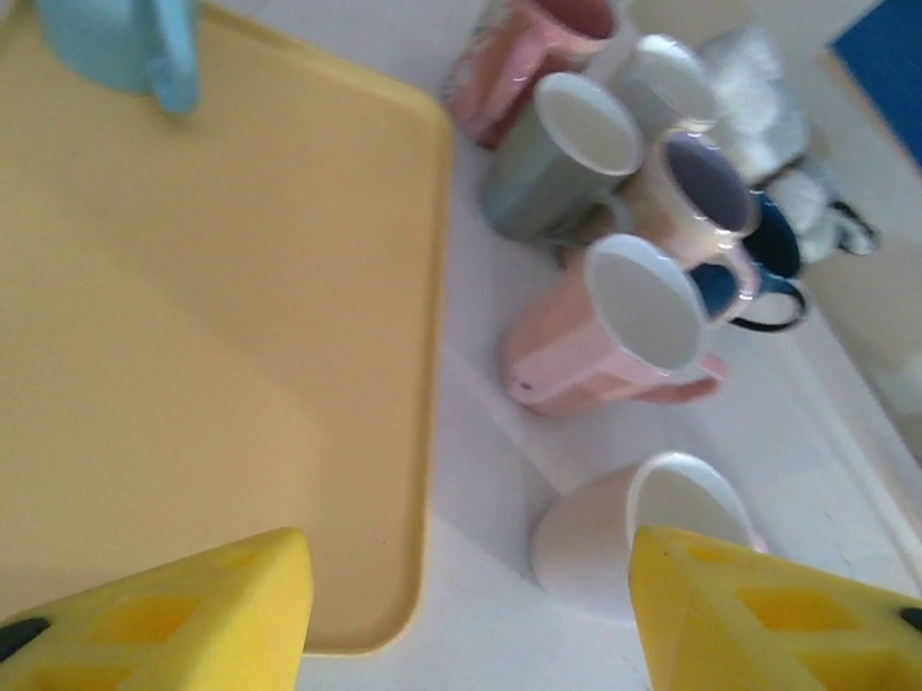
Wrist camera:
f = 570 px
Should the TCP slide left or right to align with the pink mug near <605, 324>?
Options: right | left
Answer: right
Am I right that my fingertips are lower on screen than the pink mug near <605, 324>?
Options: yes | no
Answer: yes
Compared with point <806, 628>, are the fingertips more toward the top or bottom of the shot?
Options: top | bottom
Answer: top
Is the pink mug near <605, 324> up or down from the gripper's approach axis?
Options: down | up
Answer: down
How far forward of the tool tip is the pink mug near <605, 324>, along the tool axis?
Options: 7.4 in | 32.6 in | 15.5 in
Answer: 7.4 in
